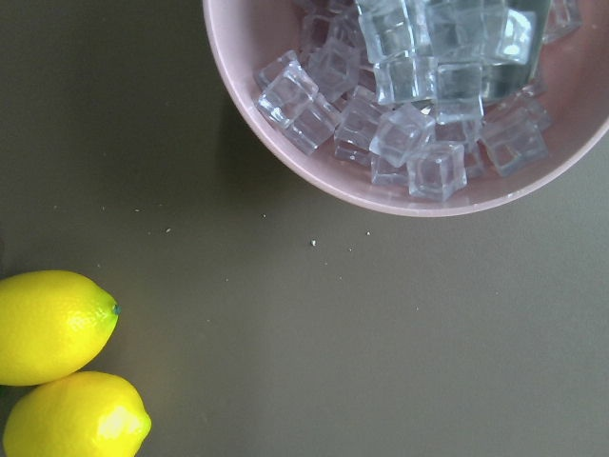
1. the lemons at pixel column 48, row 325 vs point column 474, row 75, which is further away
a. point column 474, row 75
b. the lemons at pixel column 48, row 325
b
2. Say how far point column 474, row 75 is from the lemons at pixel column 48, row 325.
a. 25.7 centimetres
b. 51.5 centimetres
a
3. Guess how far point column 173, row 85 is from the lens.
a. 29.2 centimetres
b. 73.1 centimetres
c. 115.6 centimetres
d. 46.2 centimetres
a
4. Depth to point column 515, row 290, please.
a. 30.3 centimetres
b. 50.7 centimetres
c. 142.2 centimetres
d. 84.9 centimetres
a
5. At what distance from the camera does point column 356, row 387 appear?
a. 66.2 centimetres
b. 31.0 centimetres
b
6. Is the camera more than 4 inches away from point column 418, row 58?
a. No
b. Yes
b
